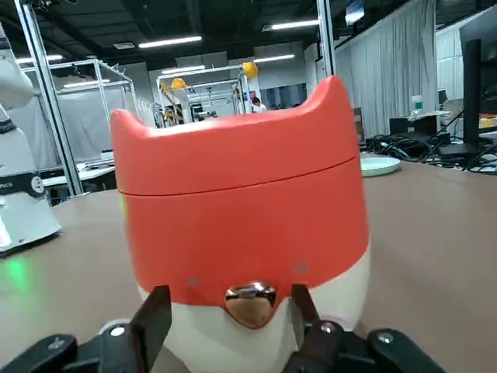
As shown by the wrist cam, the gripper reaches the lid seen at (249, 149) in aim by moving up.
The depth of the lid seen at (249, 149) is 141 mm.
